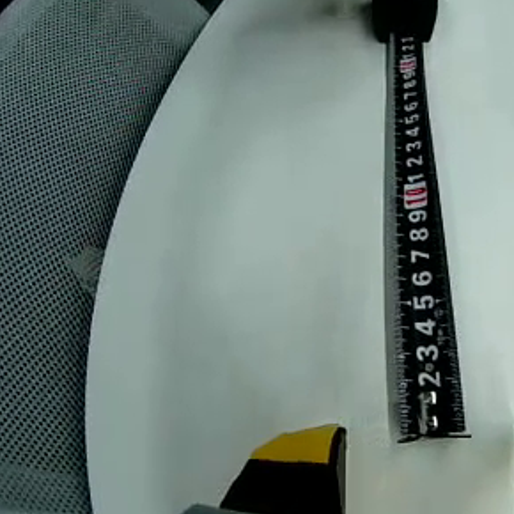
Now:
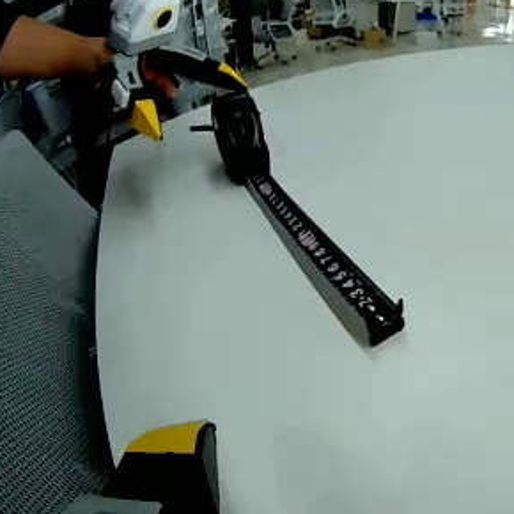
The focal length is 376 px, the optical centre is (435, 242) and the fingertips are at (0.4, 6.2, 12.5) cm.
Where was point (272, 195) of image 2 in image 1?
[409, 75]
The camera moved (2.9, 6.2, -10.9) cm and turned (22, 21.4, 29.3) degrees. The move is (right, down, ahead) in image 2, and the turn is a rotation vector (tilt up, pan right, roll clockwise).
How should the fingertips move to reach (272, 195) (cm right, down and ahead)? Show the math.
Same point in image 1: (409, 75)
Lens distortion: noticeable, but triangulation still works here
Without the rotation = (409, 75) rotated by (-22, -21.4, -29.3) degrees = (221, 286)
Parallax in y = 286 − 195 = 91 px
Pixels from centre = 286 − 242 = 44 px
Depth = (focal length × move down − pixels from centre × move ahead) / parallax = (376 × 6.2 − 44 × (-10.9)) / 91 = (2331.2 − (-479.6)) / 91 = 2810.8 / 91 = 30.9 cm
Right of the camera ≈ -14.5 cm
Down from the camera ≈ -4.1 cm
From the fingertips = (right, down, depth) − fingertips = (-14.5, -4.1, 30.9) − (0.4, 6.2, 12.5) = (-14.9, -10.3, 18.4) cm
If I closed now, would that point be between the fingertips? no
